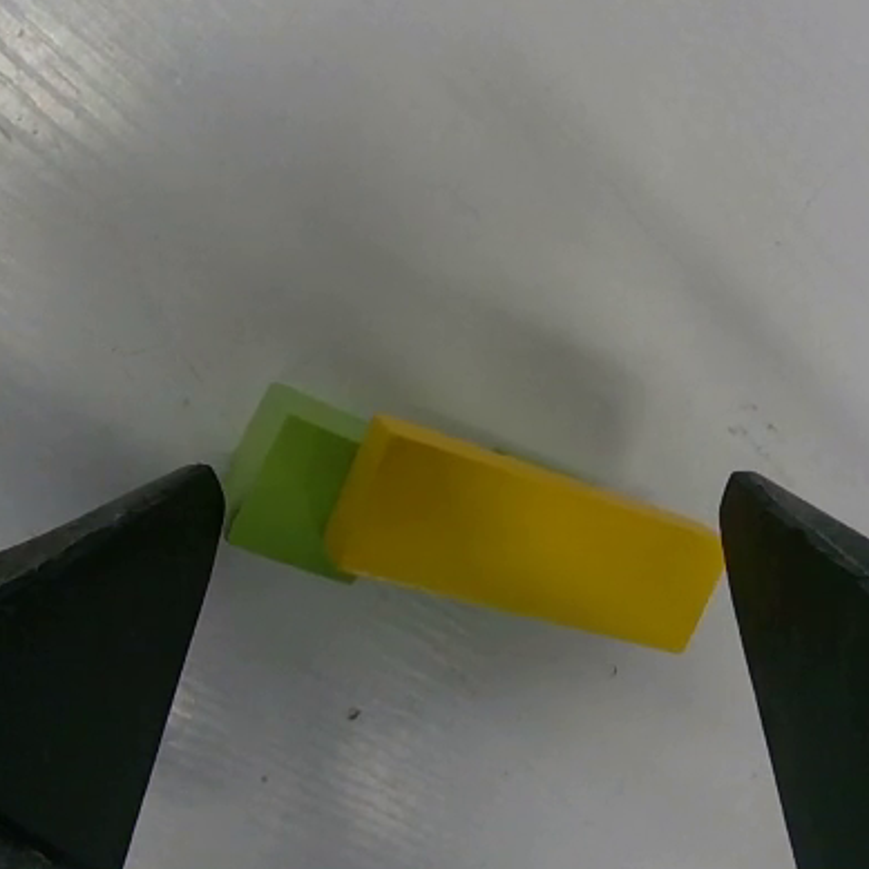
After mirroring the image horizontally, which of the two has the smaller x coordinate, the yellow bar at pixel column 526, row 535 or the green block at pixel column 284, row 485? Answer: the yellow bar
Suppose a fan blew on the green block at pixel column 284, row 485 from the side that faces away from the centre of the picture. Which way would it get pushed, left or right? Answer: right
